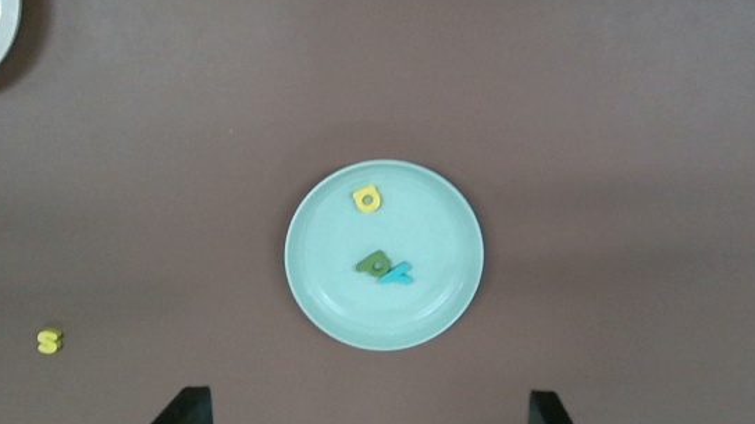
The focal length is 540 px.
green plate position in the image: (x=442, y=220)
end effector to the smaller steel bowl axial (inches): not in this picture
